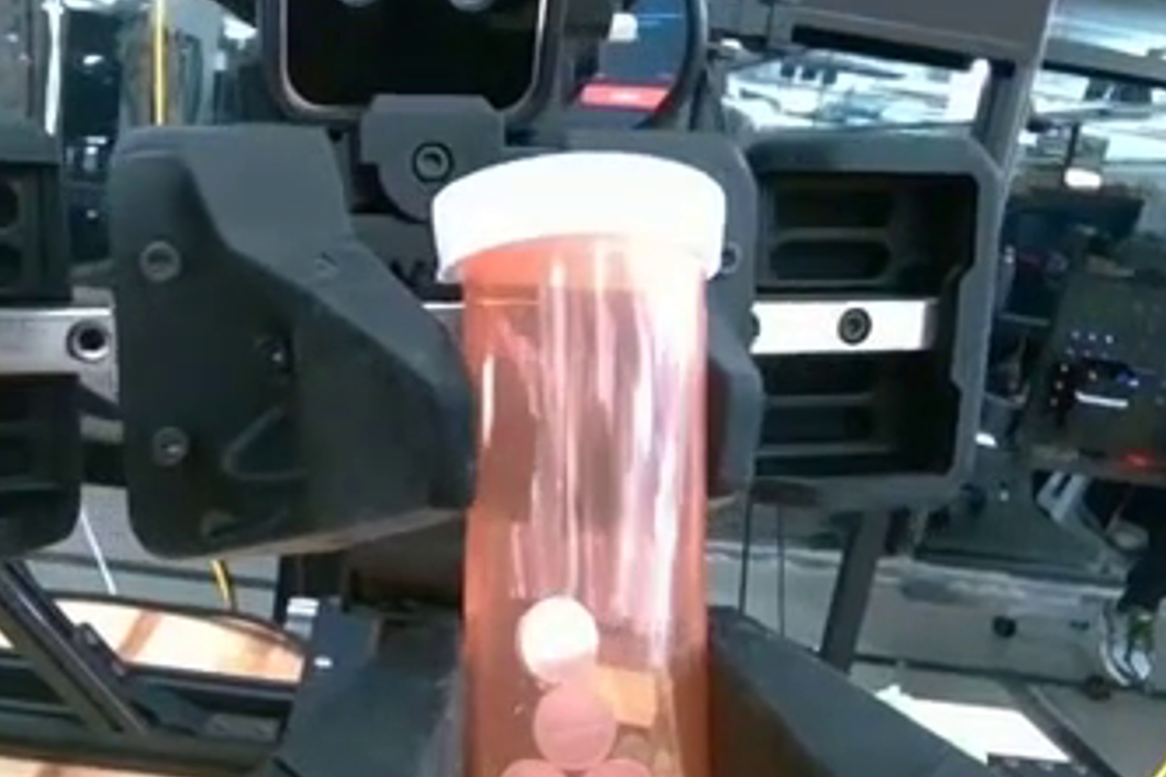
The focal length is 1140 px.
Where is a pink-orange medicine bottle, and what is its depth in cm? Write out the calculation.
Pixel: (583, 232)
Opposite edges: (467, 542), (702, 542)
Size in pixels = 702 - 467 = 235 px
True size ≈ 2.0 cm
Depth = focal length × true size / size in pixels = 1140 × 2.0 / 235 = 9.7 cm
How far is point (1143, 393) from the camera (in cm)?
207.5
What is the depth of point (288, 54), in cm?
19.5
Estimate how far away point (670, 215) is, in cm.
9.8
